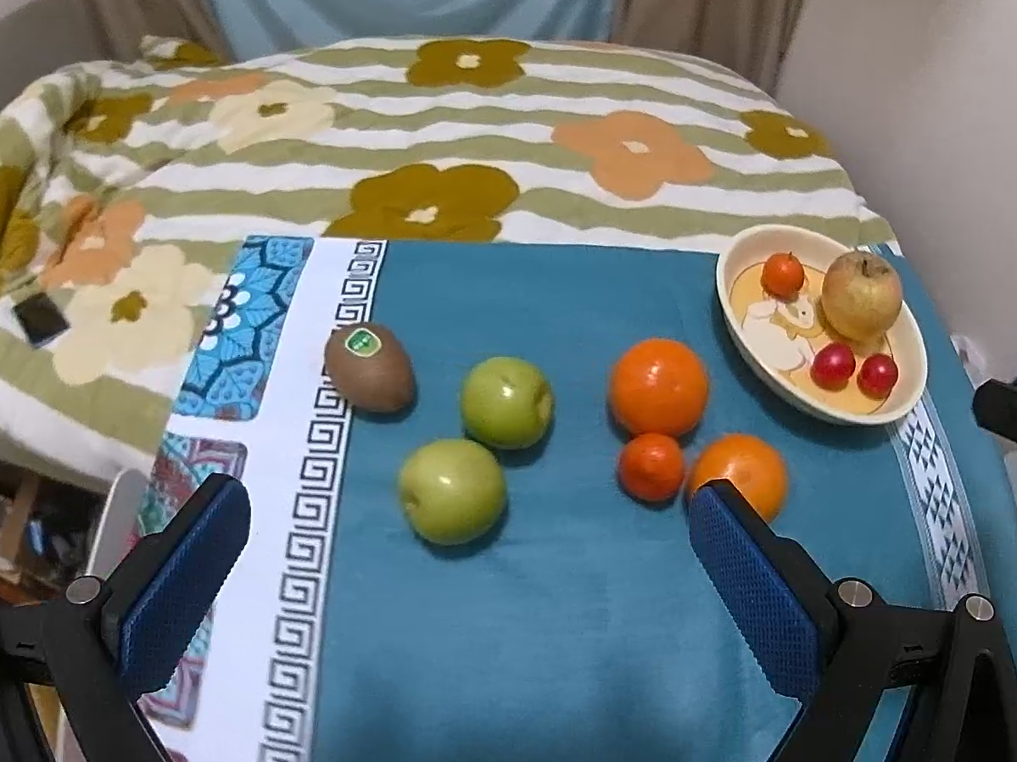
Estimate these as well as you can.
Which side border of the image, right or left, has more space between it and the dark phone?
right
Asked which side of the kiwi the small mandarin located at (650,465) is on, which answer would be the truth, left or right?
right
Would a block dropped immediately to the image-right of the kiwi crowd the space between the kiwi and the small mandarin located at (650,465)?
yes
The dark phone should sit in the middle of the final image. Adding canvas is not allowed, only trimming: which side, left or right?
right
Looking from the bottom of the picture upward, is the small mandarin located at (650,465) seen later than the dark phone?
no
If the kiwi is ranked as more distant from the camera than the dark phone, is that ranking correct or wrong?
wrong
